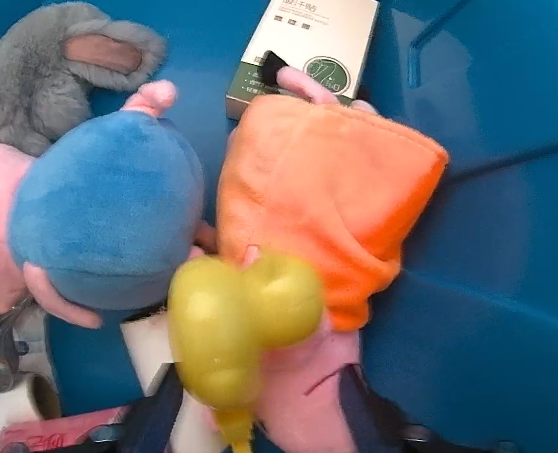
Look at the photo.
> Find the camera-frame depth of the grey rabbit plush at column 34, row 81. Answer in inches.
Roughly 5.6 inches.
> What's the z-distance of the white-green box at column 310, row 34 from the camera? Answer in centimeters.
16.6 centimeters, roughly.
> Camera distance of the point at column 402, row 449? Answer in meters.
That's 0.064 meters.
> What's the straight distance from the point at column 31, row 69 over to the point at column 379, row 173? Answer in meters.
Around 0.207 meters, point to point.
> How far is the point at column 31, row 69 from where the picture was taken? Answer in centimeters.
That's 13.9 centimeters.
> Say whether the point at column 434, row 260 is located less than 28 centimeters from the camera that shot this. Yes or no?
Yes
